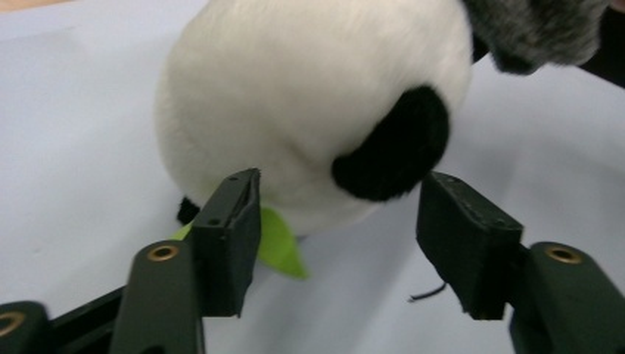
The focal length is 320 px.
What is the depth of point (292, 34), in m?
0.102
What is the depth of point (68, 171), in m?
0.169
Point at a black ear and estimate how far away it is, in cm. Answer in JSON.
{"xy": [381, 171], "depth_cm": 11.2}
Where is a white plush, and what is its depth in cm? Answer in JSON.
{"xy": [289, 71], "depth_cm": 10.4}
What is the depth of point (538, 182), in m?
0.260
